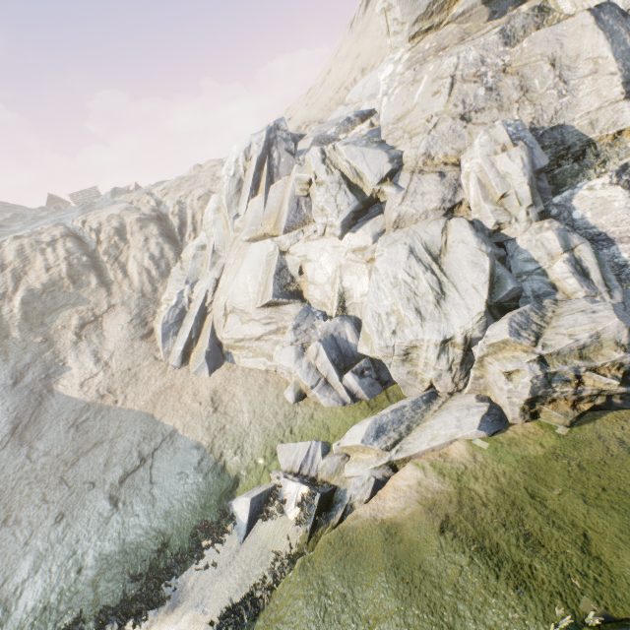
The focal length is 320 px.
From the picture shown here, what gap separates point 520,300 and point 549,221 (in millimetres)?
2754

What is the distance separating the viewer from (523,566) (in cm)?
555

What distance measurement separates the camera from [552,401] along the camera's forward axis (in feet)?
26.8

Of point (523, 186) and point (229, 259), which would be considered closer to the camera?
point (523, 186)

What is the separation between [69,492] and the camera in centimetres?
1274

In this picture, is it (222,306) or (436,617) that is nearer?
(436,617)

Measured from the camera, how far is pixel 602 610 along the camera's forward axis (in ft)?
15.3

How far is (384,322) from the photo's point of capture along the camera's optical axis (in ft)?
38.4

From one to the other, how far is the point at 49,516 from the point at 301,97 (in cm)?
7141

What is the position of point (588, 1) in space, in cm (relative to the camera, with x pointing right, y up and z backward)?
(1056, 1211, -1217)

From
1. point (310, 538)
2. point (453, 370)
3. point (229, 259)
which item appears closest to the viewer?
point (310, 538)

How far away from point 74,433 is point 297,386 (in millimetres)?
11392

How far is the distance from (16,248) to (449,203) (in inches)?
1445

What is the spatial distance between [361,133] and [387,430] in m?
15.9

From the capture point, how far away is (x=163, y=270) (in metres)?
25.1

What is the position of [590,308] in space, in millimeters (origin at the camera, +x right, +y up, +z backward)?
(7117, 166, -8148)

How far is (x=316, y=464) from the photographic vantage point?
10.4 meters

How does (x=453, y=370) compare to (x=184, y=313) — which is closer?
(x=453, y=370)

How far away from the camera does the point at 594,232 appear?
34.4 feet

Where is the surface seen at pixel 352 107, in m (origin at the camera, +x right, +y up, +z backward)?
(2.89, 15.81, -24.03)

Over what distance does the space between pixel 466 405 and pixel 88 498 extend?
1447cm

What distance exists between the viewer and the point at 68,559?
412 inches

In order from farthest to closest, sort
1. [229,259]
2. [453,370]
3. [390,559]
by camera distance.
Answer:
[229,259] → [453,370] → [390,559]
